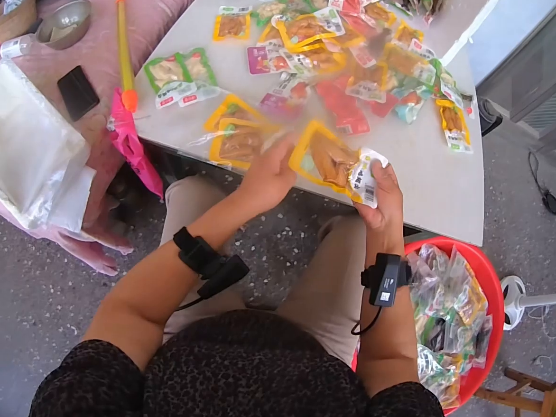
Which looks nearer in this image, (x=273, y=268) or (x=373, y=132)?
(x=373, y=132)

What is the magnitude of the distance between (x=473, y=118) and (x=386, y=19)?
342 mm

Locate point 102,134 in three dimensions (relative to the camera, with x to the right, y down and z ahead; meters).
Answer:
(-0.385, -0.153, 0.535)

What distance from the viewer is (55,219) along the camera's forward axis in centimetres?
44.8

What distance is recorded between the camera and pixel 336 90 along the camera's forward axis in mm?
539

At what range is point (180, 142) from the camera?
471mm

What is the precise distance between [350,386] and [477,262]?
0.857 meters

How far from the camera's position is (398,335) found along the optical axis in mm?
345

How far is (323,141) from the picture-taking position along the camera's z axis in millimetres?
396

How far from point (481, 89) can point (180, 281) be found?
1.312m

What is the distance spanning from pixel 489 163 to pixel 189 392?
149.8cm

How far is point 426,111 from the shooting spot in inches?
22.07

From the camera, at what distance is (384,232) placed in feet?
1.286

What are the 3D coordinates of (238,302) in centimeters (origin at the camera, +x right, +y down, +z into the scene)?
(-7.5, 17.9, 52.8)

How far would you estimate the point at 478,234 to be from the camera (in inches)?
20.49

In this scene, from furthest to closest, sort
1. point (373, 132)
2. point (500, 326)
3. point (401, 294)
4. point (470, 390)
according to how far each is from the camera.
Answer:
point (500, 326) → point (470, 390) → point (373, 132) → point (401, 294)

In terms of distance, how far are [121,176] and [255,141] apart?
0.446 m

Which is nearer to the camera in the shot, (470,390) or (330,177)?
(330,177)

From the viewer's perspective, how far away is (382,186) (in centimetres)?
39.1

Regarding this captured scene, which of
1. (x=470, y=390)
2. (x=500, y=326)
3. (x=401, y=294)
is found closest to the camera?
(x=401, y=294)

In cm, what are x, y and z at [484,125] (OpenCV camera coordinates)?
(91.8, -34.6, 101.1)

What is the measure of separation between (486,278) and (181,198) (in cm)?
101.3

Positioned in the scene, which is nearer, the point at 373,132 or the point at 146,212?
the point at 373,132
